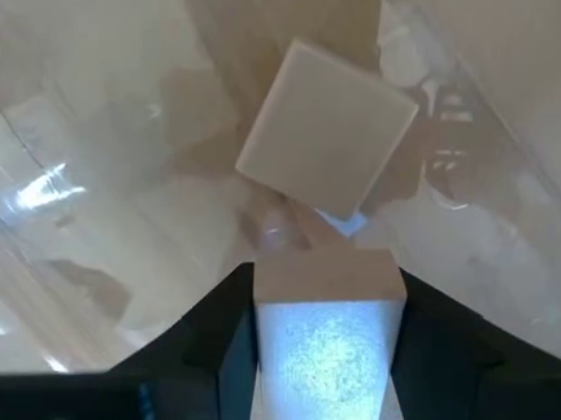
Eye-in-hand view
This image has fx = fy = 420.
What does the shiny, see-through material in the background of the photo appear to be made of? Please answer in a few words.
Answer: Clear plastic
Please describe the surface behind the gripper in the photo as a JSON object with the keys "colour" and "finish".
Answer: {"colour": "beige", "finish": "glossy"}
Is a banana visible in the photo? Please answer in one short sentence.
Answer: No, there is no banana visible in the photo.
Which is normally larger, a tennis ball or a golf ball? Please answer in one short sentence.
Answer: A tennis ball is normally larger than a golf ball.
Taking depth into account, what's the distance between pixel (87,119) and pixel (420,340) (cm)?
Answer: 11.3 centimetres
